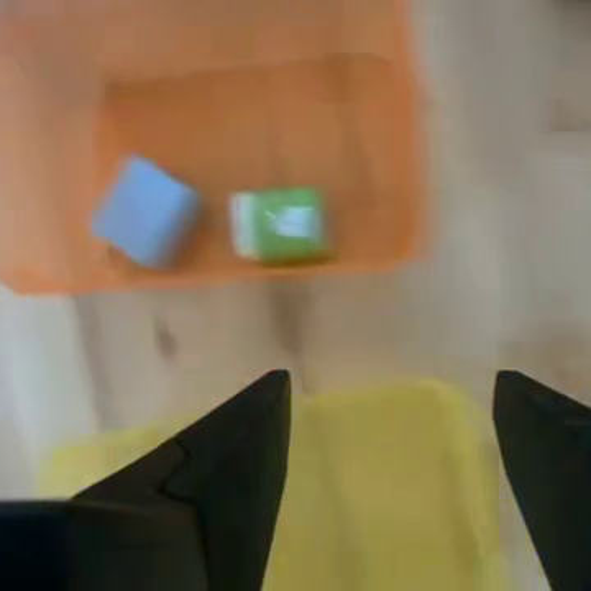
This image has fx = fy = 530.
Q: If the image were spun a whole turn in its own plane, would the blue cube at pixel (x=145, y=212) lie to the right or left of the green cube at pixel (x=279, y=225)?
A: left
Q: Exchanging the blue cube at pixel (x=145, y=212) with the green cube at pixel (x=279, y=225), does the green cube at pixel (x=279, y=225) travel toward the image's right or left side?
A: left
